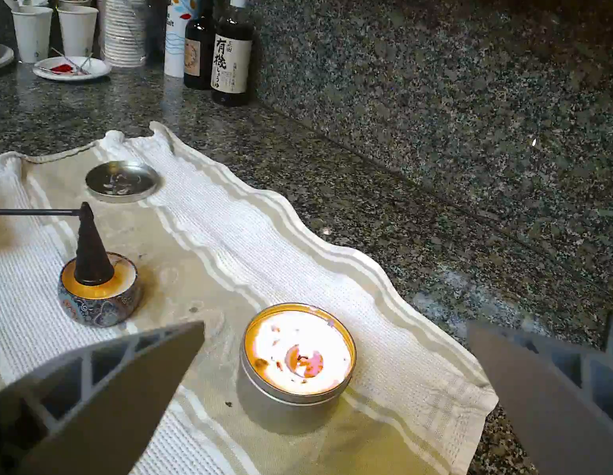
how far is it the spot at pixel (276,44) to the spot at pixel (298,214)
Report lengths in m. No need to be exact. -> 0.41 m
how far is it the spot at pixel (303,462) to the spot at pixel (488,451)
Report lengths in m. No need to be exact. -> 0.15 m
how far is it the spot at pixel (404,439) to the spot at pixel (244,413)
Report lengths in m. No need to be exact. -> 0.12 m
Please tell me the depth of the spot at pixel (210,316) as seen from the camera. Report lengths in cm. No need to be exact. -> 33 cm
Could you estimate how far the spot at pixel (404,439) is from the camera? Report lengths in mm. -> 270 mm
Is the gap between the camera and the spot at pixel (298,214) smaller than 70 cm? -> Yes
